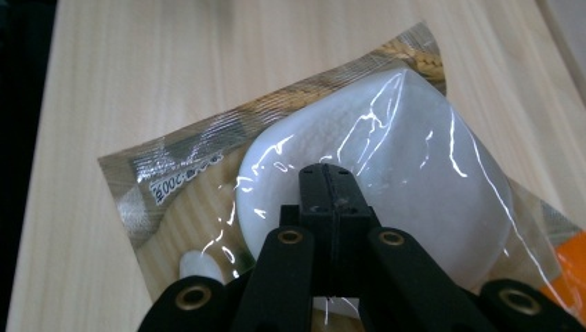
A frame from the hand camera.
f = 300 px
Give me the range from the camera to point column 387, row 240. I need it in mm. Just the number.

70

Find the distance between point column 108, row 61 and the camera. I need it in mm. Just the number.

144

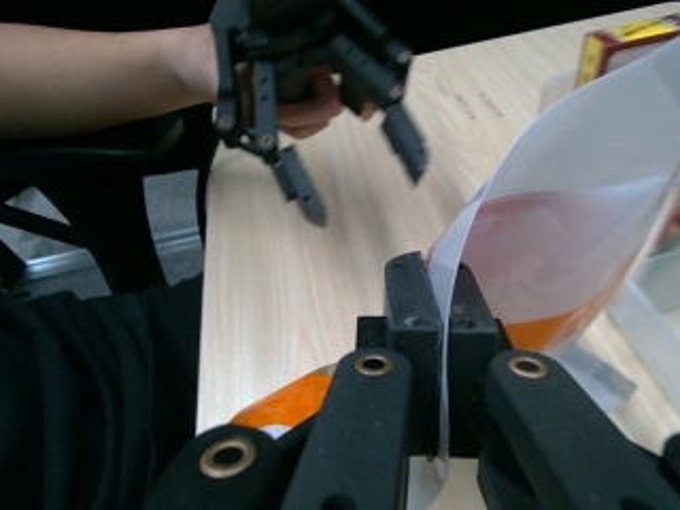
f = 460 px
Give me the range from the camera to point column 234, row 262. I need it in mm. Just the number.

368

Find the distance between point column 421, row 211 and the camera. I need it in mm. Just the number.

368

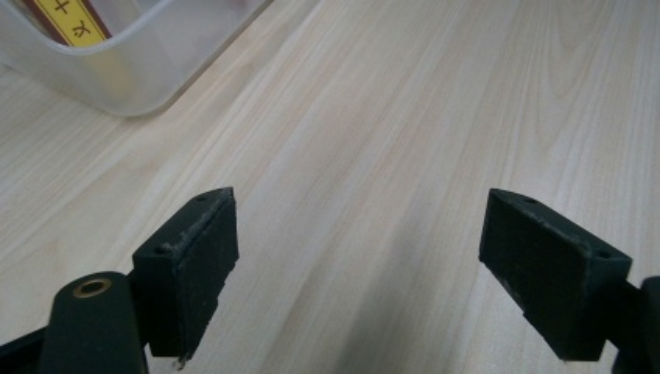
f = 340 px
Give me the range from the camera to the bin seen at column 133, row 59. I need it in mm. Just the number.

147

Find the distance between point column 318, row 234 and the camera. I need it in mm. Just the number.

148

